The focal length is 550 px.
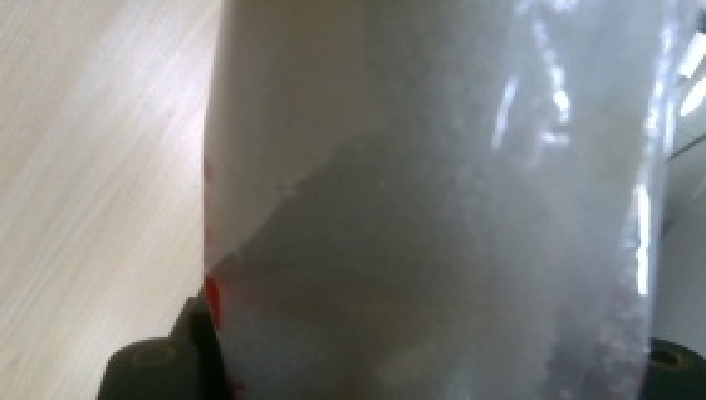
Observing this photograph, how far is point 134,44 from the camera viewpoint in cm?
23.8

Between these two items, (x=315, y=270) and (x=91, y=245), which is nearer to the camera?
(x=315, y=270)

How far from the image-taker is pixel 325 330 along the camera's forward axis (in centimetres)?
6.9

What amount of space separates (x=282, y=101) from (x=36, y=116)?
0.603 feet

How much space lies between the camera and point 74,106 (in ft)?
0.74

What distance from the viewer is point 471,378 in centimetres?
6.5

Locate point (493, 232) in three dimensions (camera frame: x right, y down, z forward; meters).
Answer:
(0.016, 0.004, 0.064)

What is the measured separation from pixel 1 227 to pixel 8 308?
51 millimetres

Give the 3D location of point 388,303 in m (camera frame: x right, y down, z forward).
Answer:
(0.004, 0.013, 0.067)

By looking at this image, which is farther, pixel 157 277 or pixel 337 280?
pixel 157 277

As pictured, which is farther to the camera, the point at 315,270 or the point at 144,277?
the point at 144,277

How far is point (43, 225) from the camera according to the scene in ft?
0.80

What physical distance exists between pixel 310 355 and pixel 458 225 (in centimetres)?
2.5

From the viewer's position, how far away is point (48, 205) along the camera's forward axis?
24.0cm

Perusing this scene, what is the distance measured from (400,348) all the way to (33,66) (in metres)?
0.19

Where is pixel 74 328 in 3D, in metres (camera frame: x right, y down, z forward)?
(-0.150, 0.069, 0.282)

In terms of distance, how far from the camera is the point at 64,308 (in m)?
0.27

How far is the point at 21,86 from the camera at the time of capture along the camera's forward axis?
195 mm

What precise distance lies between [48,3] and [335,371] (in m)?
0.18

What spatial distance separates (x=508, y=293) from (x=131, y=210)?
265mm

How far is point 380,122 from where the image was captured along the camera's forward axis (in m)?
0.06
